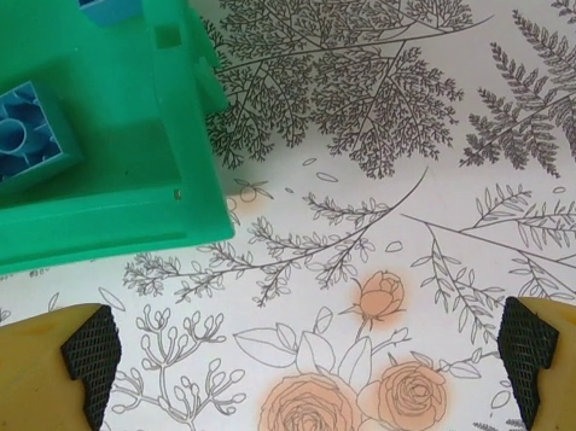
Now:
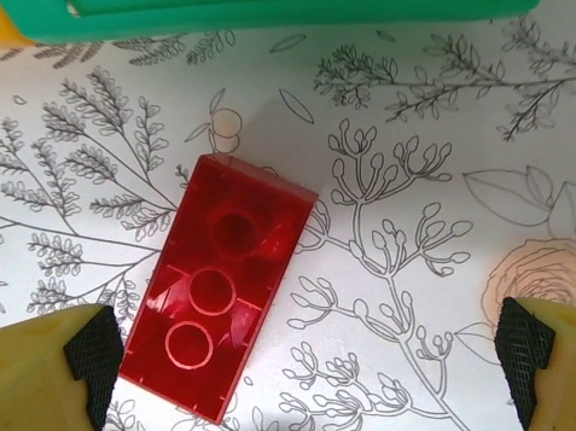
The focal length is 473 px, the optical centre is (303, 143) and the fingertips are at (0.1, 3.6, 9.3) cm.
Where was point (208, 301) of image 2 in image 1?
out of view
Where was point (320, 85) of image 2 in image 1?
[127, 281]
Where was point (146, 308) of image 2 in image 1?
out of view
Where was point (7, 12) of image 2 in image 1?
out of view
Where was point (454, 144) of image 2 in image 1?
[225, 313]
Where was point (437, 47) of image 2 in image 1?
[205, 246]
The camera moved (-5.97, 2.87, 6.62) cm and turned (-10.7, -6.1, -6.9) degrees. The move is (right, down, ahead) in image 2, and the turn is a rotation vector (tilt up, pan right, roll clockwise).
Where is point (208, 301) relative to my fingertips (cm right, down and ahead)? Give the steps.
In image 1: out of view, so can't triangulate
Depth ≈ 12.4 cm
Right of the camera = (x - centre x) × depth / focal length = (208 - 303) × 12.4 / 473 = -2.5 cm
Down from the camera = (y - centre y) × depth / focal length = (301 - 143) × 12.4 / 473 = 4.1 cm
Offset = (right, down, depth) - fingertips = (-2.5, 4.1, 12.4) - (0.1, 3.6, 9.3) = (-2.6, 0.5, 3.1) cm
Would closing now pinch that exact spot? no
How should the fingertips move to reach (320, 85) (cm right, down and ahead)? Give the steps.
In image 1: (127, 281)
Lens distortion: small
Without the rotation = (127, 281) rotated by (10.7, 6.1, 6.9) degrees = (178, 169)
Parallax in x = 178 - 320 = -142 px
Pixels from centre = 178 - 303 = -125 px
Depth = (focal length × move right - pixels from centre × move ahead) / parallax = (473 × (-5.97) - (-125) × 6.62) / (-142) = (-2823.81 - (-827.5)) / (-142) = -1996.31 / (-142) = 14.1 cm
Right of the camera = (x - centre x) × depth / focal length = (320 - 303) × 14.1 / 473 = 0.5 cm
Down from the camera = (y - centre y) × depth / focal length = (85 - 143) × 14.1 / 473 = -1.7 cm
Offset = (right, down, depth) - fingertips = (0.5, -1.7, 14.1) - (0.1, 3.6, 9.3) = (0.4, -5.3, 4.8) cm
Would closing now pinch that exact spot? no
